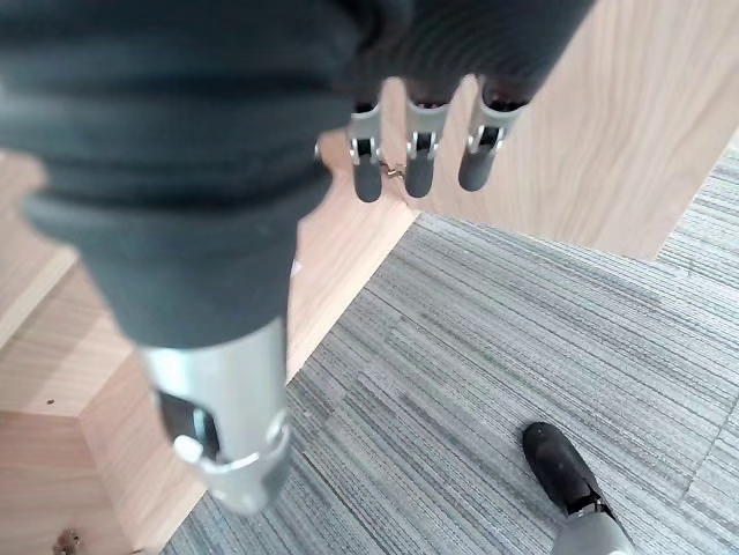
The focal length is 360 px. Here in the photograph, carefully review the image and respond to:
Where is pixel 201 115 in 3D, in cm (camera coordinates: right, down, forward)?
(-1.7, -2.1, 4.2)

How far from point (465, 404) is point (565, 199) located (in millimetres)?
314

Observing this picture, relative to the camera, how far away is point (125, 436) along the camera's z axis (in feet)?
1.81

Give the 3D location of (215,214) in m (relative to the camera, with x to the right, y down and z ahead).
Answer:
(-0.018, -0.010, 0.047)

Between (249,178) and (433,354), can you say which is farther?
(433,354)

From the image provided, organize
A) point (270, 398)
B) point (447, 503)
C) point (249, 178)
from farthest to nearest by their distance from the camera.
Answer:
point (447, 503) → point (270, 398) → point (249, 178)

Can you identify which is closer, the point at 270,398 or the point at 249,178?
the point at 249,178

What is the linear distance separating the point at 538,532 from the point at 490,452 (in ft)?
0.35

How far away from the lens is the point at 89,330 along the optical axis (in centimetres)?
52.4

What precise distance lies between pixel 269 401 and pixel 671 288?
63.5cm

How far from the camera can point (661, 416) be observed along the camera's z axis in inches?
18.72

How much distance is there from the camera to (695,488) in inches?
17.12

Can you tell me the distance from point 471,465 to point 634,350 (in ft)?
0.91

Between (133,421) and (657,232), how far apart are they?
73.5cm

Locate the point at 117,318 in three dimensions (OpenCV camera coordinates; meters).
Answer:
(-0.037, 0.004, 0.058)

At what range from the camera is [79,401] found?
0.58 m

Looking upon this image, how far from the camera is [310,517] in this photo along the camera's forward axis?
0.56 meters

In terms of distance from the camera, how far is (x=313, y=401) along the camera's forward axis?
24.51 inches

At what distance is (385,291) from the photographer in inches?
25.76

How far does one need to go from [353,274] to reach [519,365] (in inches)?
12.10

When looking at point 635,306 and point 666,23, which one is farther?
point 635,306

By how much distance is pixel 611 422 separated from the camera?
49.2cm

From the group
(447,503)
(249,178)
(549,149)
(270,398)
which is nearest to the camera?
(249,178)
